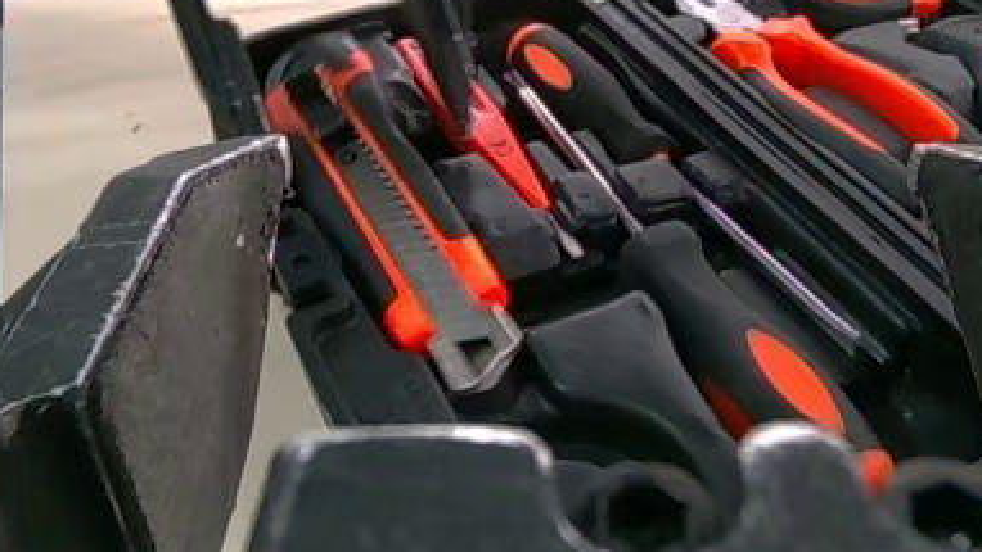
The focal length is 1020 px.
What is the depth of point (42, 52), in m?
0.389
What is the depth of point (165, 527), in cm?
6.6
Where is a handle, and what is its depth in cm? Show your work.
Position in the image: (574, 83)
Edge pixels: (565, 119), (610, 74)
Apparent span = sqrt((610 - 565)^2 + (119 - 74)^2) = 64 px
Physical span: about 2.1 cm
Distance from the camera = focal length * physical span / apparent span = 1020 * 2.1 / 64 = 33.5 cm
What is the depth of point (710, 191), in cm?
29.4
